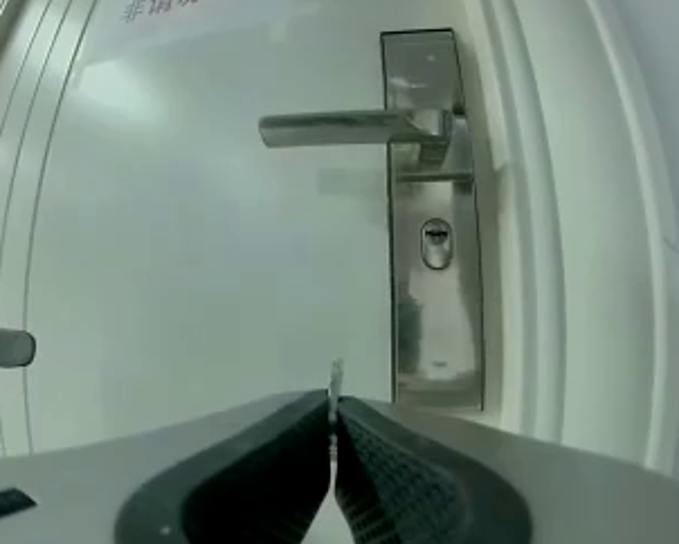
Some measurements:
Input: how far away is the metal lock plate at (435, 230) from the point at (345, 129)
Output: 10.5 centimetres.
Input: What is the distance between the camera and the metal lock plate at (435, 230)?
Output: 25.6 centimetres.
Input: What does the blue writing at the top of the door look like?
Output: The writing at the top of the door is red, not blue, and only partly in view.
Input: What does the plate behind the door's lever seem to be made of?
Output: Shiny, silvery metal
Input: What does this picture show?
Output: A gripper holding what looks like a key points toward a pale door with a lever handle and a keyhole.
